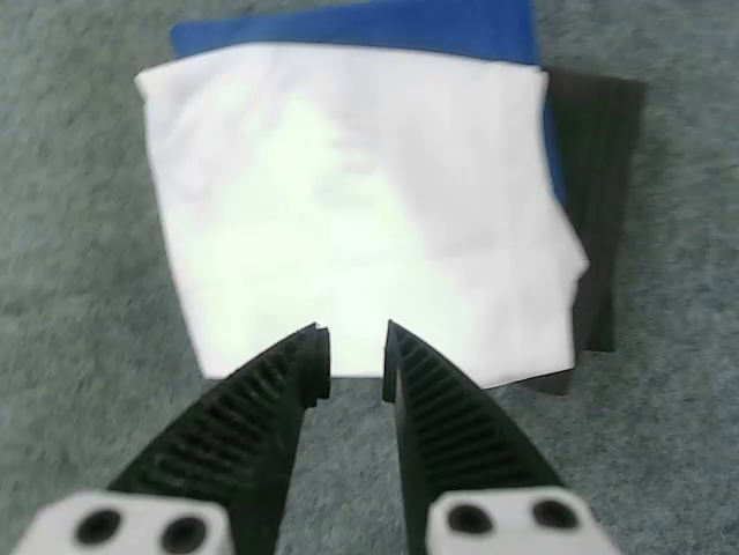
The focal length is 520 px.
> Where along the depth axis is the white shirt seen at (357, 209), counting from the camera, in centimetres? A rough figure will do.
around 25cm
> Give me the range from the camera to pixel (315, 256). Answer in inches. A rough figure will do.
around 10in
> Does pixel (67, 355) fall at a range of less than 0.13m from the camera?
no
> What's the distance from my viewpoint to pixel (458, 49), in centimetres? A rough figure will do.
around 25cm
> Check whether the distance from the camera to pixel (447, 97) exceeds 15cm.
yes
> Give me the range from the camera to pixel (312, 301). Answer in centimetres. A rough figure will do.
around 25cm
